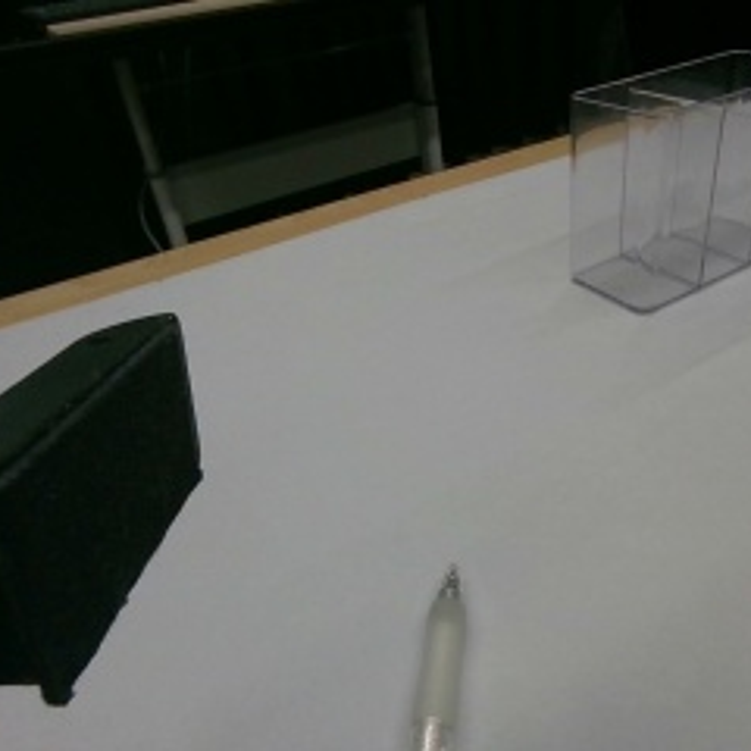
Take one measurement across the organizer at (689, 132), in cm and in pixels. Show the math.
Real size ≈ 12.8 cm
Edges: (696, 61), (696, 289)
Apparent size = 289 - 61 = 228 px
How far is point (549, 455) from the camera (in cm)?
27.5
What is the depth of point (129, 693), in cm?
20.5
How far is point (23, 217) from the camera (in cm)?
177.1
